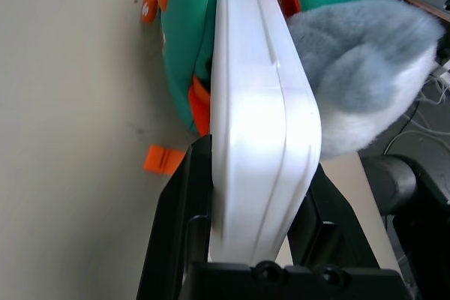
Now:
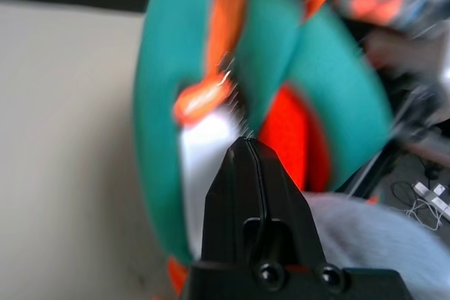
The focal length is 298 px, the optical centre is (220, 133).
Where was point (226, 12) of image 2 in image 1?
out of view
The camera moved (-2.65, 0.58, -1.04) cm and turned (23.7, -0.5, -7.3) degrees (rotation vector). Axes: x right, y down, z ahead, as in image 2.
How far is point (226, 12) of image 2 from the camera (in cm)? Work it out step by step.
In image 1: out of view, so can't triangulate
Depth by eye ≈ 13.1 cm
